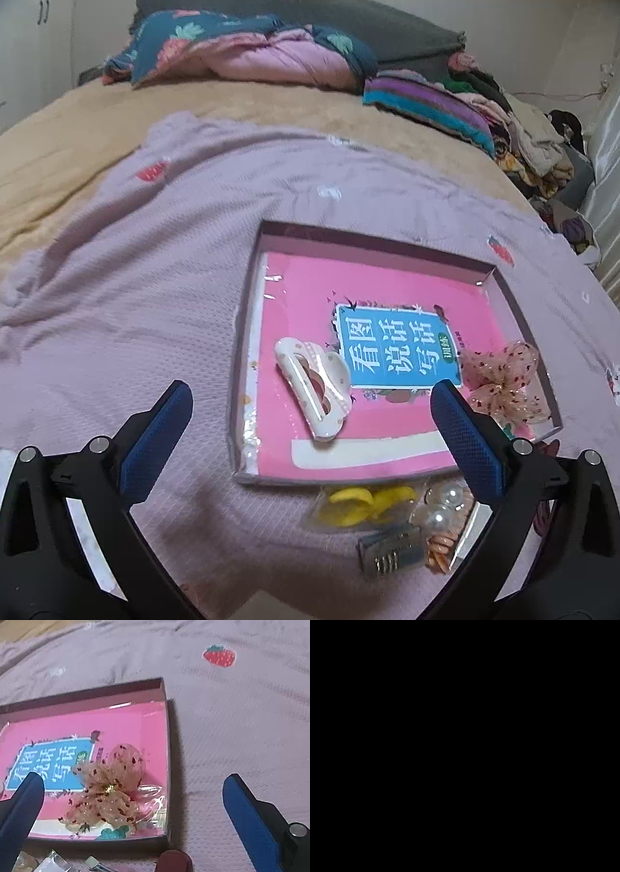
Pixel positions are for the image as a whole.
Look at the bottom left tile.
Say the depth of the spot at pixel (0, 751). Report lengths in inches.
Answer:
approximately 14 in
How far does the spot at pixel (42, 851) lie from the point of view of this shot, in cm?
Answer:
approximately 24 cm
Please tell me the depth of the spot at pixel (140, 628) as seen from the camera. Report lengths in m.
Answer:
approximately 0.54 m
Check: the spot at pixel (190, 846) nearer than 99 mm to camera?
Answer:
no
